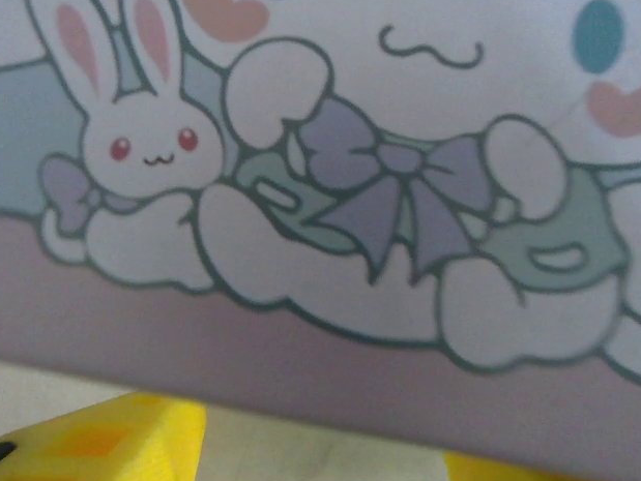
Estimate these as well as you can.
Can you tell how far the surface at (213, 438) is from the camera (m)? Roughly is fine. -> Roughly 0.11 metres
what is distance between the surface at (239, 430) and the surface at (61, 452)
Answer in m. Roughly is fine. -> Roughly 0.06 metres
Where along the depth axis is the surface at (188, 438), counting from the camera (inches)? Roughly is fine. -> Roughly 3 inches
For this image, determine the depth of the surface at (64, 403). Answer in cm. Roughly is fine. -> Roughly 11 centimetres
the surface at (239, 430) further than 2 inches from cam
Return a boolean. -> True
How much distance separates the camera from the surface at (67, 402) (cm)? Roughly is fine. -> Roughly 11 centimetres
